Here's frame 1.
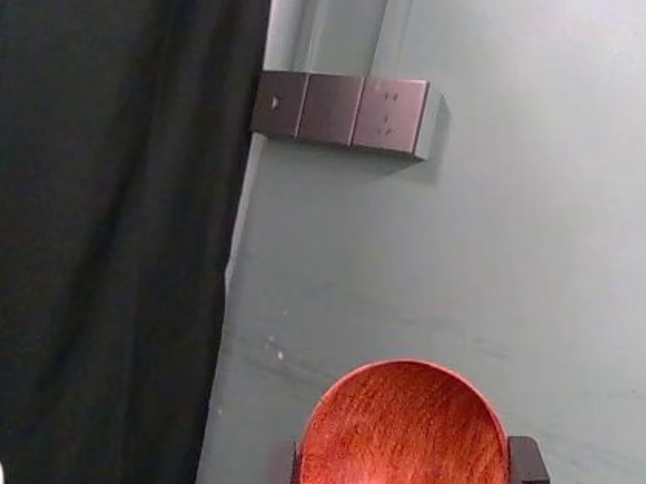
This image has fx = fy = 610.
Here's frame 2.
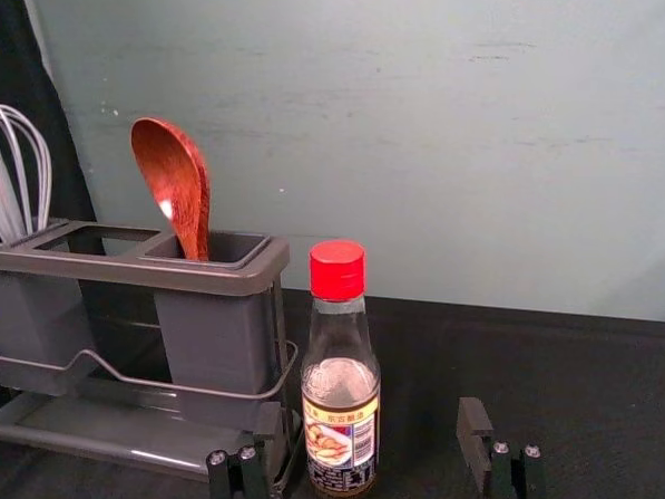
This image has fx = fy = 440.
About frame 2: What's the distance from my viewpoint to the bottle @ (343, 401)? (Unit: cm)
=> 24.0 centimeters
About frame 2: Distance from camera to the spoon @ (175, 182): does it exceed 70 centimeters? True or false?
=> false
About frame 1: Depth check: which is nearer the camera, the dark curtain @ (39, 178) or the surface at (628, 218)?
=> the surface at (628, 218)
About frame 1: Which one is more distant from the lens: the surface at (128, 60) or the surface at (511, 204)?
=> the surface at (128, 60)
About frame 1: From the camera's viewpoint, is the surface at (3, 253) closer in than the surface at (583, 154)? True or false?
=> false
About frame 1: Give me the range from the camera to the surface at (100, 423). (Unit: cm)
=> 85.9 centimeters
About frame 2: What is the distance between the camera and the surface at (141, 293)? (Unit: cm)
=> 56.3 centimeters
